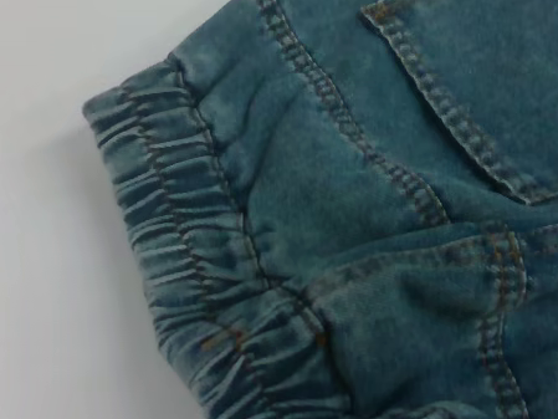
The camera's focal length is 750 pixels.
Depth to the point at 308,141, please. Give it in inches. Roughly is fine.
11 inches.

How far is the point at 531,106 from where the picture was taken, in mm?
Depth: 303 millimeters.

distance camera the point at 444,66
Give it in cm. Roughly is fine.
It's 31 centimeters away.

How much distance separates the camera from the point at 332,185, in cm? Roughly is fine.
The point at 332,185 sits about 28 centimeters away.

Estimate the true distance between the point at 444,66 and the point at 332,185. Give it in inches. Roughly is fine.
Straight line: 3 inches.

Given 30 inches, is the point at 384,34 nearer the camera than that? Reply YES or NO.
YES

